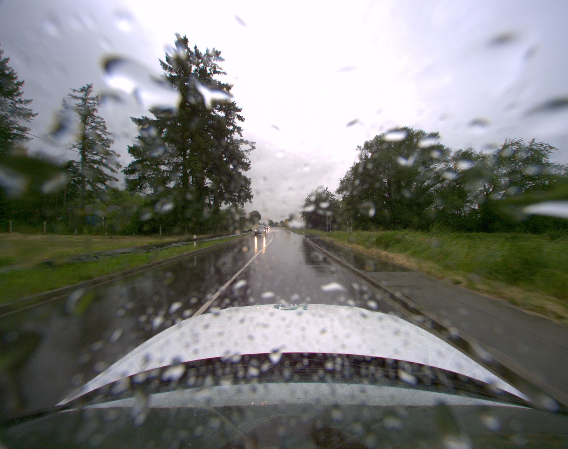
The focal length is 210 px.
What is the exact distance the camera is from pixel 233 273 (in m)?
6.60

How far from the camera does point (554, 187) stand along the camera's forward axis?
3147 cm

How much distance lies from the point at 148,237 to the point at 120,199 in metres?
56.9

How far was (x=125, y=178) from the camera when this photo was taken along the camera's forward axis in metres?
24.8

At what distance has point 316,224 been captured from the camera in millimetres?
74123

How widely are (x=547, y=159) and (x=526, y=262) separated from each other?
42.4 metres

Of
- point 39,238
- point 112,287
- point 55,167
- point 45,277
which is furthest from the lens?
point 55,167

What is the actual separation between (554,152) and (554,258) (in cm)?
4214

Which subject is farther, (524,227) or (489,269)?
(524,227)

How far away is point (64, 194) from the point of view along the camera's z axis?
25.5m

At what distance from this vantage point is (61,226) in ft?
84.1

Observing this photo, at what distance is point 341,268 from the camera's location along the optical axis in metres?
7.56

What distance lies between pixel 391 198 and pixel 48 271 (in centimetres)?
3868

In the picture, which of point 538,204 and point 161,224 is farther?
point 538,204

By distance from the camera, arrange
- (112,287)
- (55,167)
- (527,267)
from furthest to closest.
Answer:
(55,167) → (112,287) → (527,267)

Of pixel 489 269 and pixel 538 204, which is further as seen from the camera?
pixel 538 204

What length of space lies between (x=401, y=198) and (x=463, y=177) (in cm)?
903

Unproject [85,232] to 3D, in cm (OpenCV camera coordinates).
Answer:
(-2461, 107, 2579)

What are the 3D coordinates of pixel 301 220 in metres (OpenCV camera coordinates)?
(4.12, -0.89, 66.70)

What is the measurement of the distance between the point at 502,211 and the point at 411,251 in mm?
36438

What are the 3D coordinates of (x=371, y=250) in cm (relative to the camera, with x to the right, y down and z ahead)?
(450, 142, 1149)

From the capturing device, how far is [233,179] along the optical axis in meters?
24.1

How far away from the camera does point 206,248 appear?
13847 millimetres
